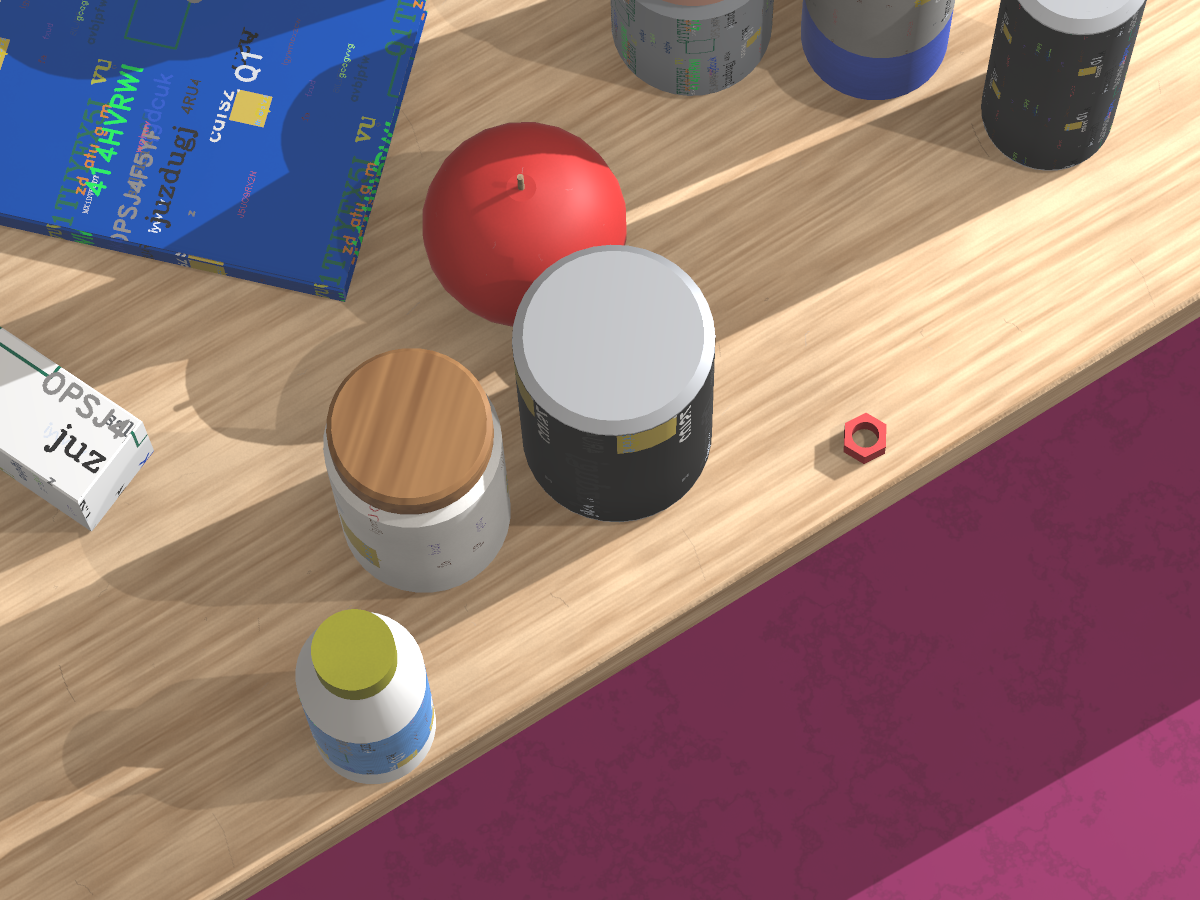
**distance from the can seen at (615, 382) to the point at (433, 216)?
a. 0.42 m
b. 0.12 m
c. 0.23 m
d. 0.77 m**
b

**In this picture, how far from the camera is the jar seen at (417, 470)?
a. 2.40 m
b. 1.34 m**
b

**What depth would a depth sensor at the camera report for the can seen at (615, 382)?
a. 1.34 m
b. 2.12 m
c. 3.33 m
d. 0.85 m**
a

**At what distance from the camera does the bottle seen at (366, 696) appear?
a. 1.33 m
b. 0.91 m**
a

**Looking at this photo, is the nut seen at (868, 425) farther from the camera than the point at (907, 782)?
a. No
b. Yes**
a

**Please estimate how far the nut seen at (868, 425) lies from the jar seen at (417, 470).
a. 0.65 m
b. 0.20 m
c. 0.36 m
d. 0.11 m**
b

